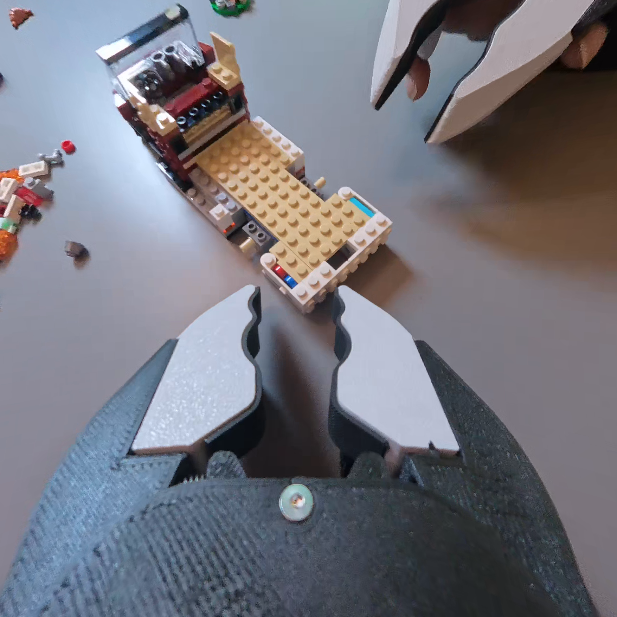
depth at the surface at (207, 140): 0.16m
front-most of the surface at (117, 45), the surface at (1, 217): The surface at (117, 45)
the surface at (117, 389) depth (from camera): 0.14m
